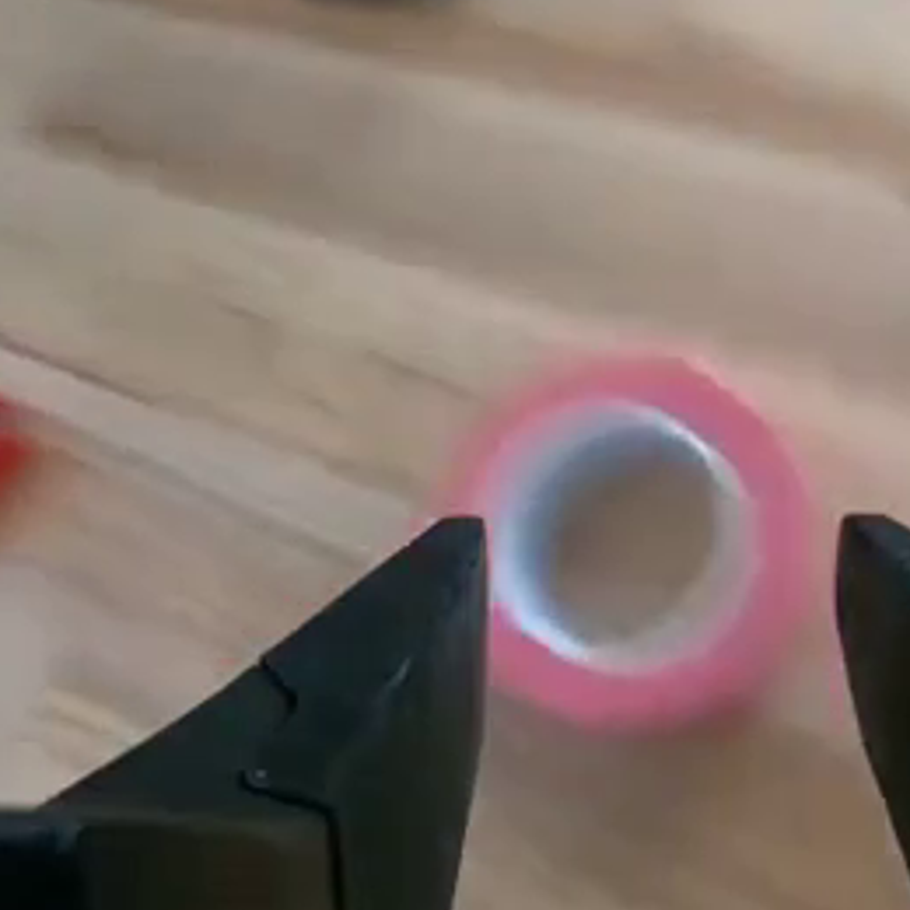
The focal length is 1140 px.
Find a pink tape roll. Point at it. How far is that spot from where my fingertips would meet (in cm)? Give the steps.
Where the fingertips would meet: pixel (680, 558), depth ≈ 10.9 cm
Pink tape roll: pixel (614, 411), depth ≈ 19.4 cm
Ahead = object depth - fingertip depth = 19.4 - 10.9 = 8.5 cm
Right of the fingertips ≈ -0.3 cm
Down from the fingertips ≈ -1.1 cm
Distance = √(ahead² + right² + down²) = √(8.5² + (-0.3)² + (-1.1)²) = 8.6 cm
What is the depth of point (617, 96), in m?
0.238
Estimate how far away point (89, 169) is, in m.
0.267
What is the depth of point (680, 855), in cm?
18.9
